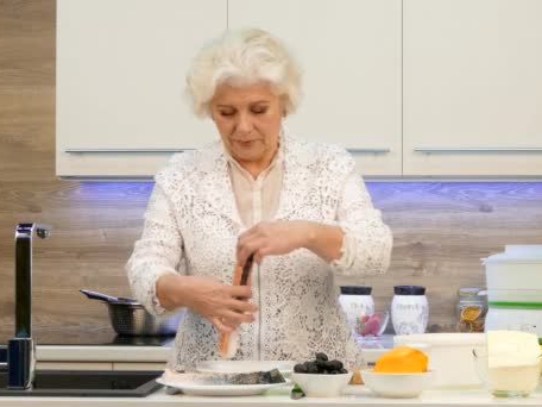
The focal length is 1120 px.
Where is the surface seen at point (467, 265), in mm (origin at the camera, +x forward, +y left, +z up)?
(3913, -689, -218)

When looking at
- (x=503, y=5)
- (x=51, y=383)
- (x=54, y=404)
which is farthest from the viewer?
(x=503, y=5)

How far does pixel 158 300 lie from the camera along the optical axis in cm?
236

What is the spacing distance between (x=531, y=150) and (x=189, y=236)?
1404 mm

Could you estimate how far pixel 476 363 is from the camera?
6.65 feet

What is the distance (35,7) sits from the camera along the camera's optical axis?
4037 mm

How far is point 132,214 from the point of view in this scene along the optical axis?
4.02 metres

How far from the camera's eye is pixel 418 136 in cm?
356

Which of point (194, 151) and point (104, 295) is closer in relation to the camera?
point (194, 151)

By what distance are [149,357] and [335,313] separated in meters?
0.92

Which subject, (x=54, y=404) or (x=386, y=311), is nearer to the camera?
(x=54, y=404)

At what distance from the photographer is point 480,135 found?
3.55 m

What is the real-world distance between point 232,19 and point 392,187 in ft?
2.74

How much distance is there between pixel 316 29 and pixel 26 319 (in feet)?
5.77

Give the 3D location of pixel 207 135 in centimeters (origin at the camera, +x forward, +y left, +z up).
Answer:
(362, 20, 22)

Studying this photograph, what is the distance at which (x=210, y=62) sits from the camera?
251 cm

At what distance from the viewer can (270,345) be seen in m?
2.53

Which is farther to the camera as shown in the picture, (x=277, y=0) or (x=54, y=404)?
(x=277, y=0)

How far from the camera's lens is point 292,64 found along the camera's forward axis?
2.55 meters

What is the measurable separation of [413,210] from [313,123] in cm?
58

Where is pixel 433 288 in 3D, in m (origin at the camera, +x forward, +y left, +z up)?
(3.92, -0.57, -0.30)

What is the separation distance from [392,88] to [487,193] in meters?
0.61

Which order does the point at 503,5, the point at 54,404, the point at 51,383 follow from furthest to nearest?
1. the point at 503,5
2. the point at 51,383
3. the point at 54,404
